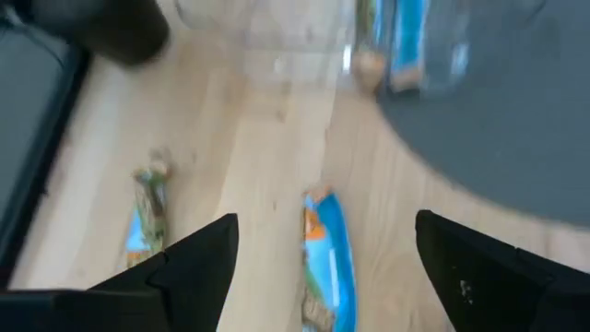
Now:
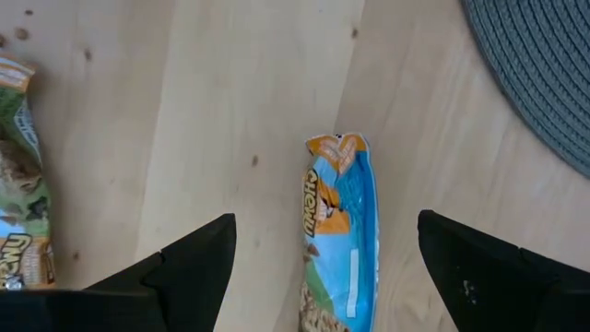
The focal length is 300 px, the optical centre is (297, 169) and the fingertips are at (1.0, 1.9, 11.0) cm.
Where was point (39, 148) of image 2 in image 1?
[165, 204]
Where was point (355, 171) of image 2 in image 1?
[329, 203]
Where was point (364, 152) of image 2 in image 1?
[333, 193]
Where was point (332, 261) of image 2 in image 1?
[317, 259]
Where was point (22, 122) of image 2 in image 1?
[160, 190]
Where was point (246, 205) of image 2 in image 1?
[268, 234]
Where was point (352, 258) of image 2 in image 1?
[330, 256]
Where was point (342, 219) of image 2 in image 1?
[321, 230]
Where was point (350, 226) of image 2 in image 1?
[326, 233]
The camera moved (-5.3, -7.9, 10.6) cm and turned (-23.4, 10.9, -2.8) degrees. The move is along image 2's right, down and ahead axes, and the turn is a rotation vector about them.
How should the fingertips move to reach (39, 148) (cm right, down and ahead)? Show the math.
Match in image 1: (165, 204)
Lens distortion: small
Corrected for the turn = (165, 204) rotated by (23.4, -10.9, 2.8) degrees = (82, 66)
Disparity in y = 66 − 148 = -82 px
Pixels from centre = 66 − 169 = -103 px
Depth = (focal length × move down − pixels from centre × move ahead) ÷ disparity = (300 × (-7.9) − (-103) × 10.6) ÷ (-82) = (-2370 − (-1091.8)) ÷ (-82) = -1278.2 ÷ (-82) = 15.6 cm
Right of the camera ≈ -13.7 cm
Down from the camera ≈ -1.1 cm
Offset = (right, down, depth) − fingertips = (-13.7, -1.1, 15.6) − (1.0, 1.9, 11.0) = (-14.7, -3.0, 4.6) cm
Between the fingers? no
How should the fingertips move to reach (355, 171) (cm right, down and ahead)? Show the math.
Match in image 1: (329, 203)
Lens distortion: small
Corrected for the turn = (329, 203) rotated by (23.4, -10.9, 2.8) degrees = (272, 78)
Disparity in y = 78 − 171 = -93 px
Pixels from centre = 78 − 169 = -91 px
Depth = (focal length × move down − pixels from centre × move ahead) ÷ disparity = (300 × (-7.9) − (-91) × 10.6) ÷ (-93) = (-2370 − (-964.6)) ÷ (-93) = -1405.4 ÷ (-93) = 15.1 cm
Right of the camera = (x − centre x) × depth ÷ focal length = (355 − 297) × 15.1 ÷ 300 = 2.9 cm
Down from the camera = (y − centre y) × depth ÷ focal length = (171 − 169) × 15.1 ÷ 300 = 0.1 cm
Offset = (right, down, depth) − fingertips = (2.9, 0.1, 15.1) − (1.0, 1.9, 11.0) = (1.9, -1.8, 4.1) cm
Between the fingers? no
